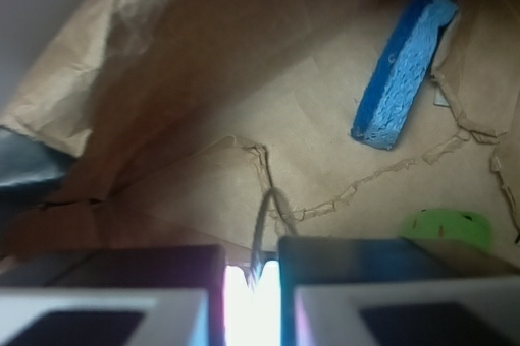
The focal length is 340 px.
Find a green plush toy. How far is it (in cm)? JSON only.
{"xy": [447, 228], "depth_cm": 15.9}
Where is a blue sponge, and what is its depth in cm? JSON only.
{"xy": [404, 68], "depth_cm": 14.6}
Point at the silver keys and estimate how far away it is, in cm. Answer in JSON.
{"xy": [258, 234], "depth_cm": 17.8}
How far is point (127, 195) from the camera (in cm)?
19.9
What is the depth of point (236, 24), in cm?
16.2
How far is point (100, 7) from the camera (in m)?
0.102
